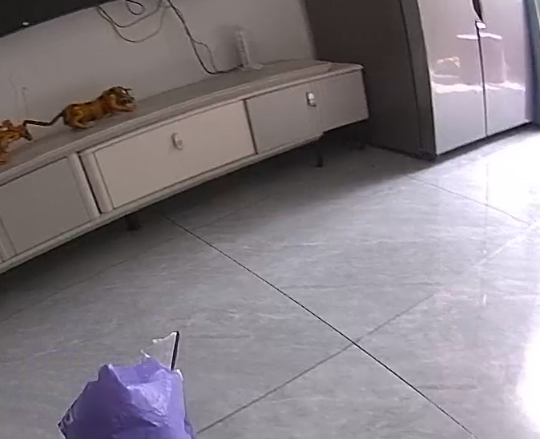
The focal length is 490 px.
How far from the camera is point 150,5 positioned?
1.748m

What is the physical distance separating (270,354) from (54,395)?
0.504 meters

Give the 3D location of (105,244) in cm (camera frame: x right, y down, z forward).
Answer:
(-57.0, 7.9, 165.7)

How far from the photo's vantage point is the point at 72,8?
1537 mm

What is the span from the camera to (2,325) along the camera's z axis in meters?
1.296

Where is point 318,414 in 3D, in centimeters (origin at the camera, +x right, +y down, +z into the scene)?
(9.9, 35.2, 86.1)

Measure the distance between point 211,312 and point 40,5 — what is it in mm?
1197

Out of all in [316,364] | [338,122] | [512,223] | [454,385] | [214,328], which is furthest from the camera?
[338,122]

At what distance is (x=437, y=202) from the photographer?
1.616 metres

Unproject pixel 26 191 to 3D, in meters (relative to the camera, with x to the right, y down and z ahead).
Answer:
(-0.720, -0.115, 1.373)

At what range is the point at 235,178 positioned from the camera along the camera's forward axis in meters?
2.026

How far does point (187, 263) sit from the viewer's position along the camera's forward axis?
1441 mm

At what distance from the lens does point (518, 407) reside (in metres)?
0.812

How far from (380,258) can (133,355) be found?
27.73 inches

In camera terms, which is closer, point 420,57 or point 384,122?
point 420,57

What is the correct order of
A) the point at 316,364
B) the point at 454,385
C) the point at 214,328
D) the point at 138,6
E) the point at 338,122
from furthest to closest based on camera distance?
the point at 338,122, the point at 138,6, the point at 214,328, the point at 316,364, the point at 454,385

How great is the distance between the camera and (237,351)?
105.4 cm

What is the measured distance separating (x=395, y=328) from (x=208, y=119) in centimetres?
97.2

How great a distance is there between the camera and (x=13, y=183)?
1340 millimetres

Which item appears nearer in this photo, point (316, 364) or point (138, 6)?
point (316, 364)

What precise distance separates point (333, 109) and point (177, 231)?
82.7 centimetres

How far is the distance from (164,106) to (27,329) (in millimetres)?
850

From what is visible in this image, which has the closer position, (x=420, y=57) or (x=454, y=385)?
(x=454, y=385)
